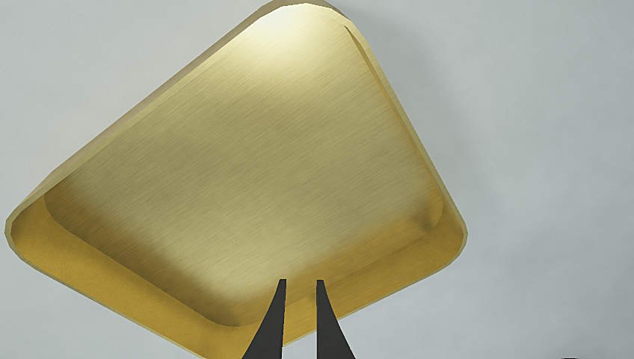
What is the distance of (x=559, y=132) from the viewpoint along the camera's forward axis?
0.184m

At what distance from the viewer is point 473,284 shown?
9.88 inches

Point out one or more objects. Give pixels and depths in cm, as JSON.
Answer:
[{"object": "tray", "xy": [248, 191], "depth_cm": 18.0}]

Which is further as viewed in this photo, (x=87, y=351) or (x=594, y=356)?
(x=594, y=356)

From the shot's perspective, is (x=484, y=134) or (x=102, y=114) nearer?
(x=102, y=114)

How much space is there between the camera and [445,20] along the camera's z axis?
0.145m

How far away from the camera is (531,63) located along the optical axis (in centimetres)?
16.1

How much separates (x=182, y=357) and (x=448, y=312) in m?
0.210

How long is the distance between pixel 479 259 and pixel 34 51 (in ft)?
0.880

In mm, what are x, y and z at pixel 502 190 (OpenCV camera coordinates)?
(110, 6, 203)

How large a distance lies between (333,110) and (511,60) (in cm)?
8.6

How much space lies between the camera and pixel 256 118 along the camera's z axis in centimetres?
15.8

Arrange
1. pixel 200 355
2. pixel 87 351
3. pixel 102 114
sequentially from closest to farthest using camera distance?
1. pixel 102 114
2. pixel 200 355
3. pixel 87 351

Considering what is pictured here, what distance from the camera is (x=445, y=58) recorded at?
0.507 feet

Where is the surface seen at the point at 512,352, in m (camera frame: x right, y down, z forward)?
(0.181, 0.160, 0.315)

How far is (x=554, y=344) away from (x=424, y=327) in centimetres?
14.2

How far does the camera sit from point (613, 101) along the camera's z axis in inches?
6.96

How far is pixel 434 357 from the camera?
304 mm
